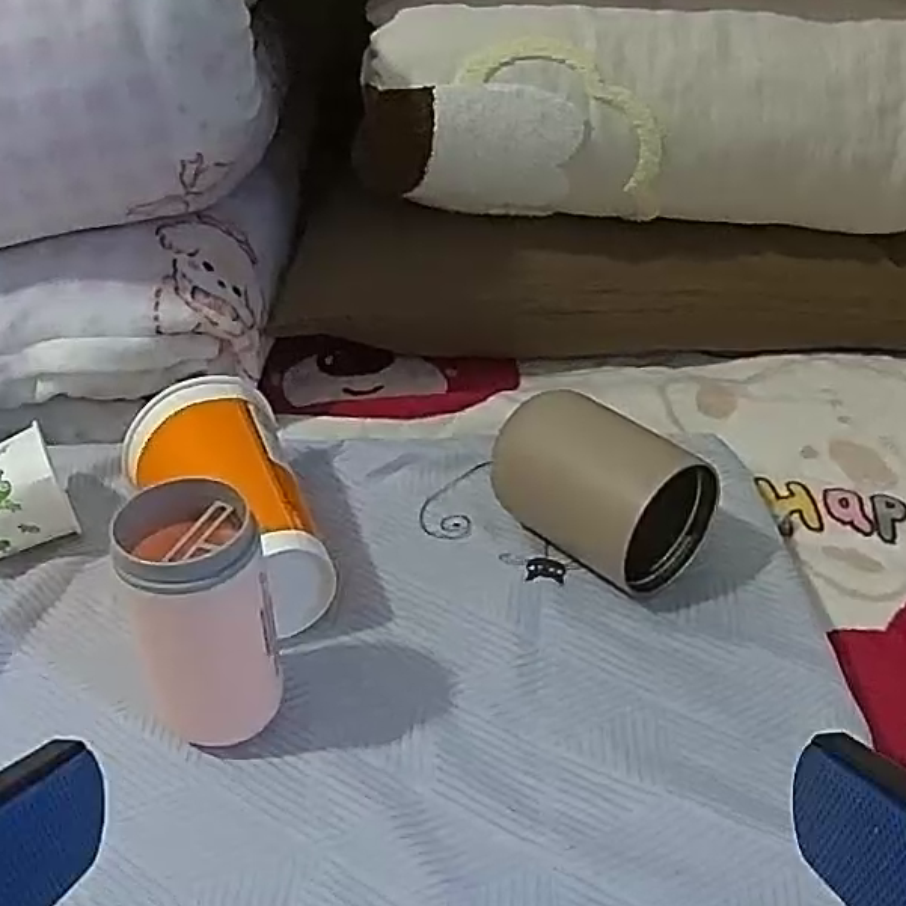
viewer distance to the orange cup at <208, 425> (centimeters): 59
range to the light blue cloth at <510, 820> (centimeters): 47
object length the taupe cup at <602, 487> (centimeters): 12
true width of the taupe cup at <602, 487> (centimeters): 8
